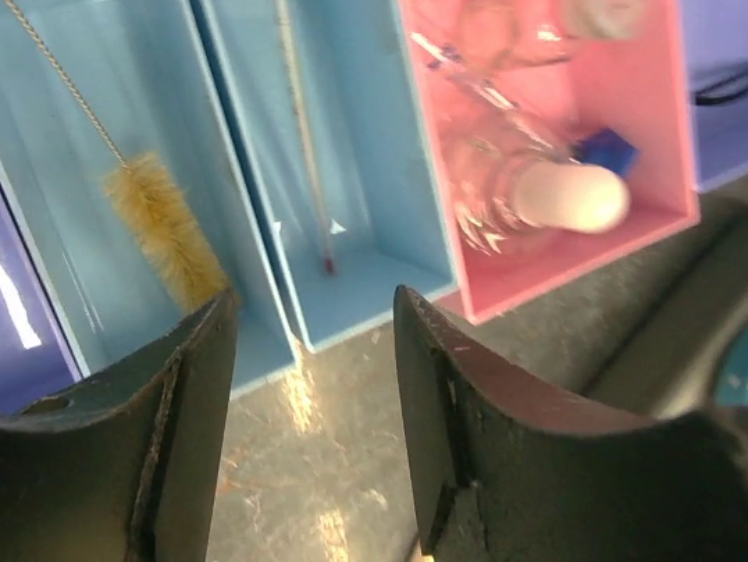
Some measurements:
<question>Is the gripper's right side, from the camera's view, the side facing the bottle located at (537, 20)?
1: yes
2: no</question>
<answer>1</answer>
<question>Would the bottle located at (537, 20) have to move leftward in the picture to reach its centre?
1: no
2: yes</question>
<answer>2</answer>
